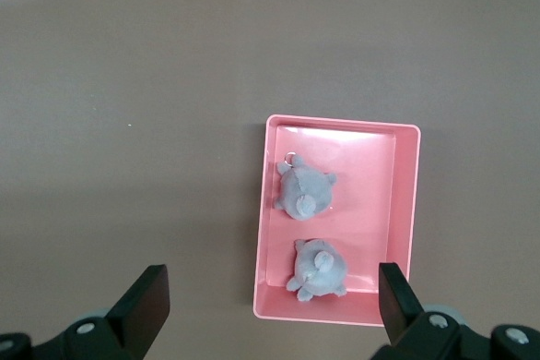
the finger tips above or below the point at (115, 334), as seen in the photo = above
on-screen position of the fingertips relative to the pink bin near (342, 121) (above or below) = below
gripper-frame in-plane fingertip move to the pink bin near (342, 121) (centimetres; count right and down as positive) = [+9, -4]
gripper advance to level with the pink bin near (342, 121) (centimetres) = 41
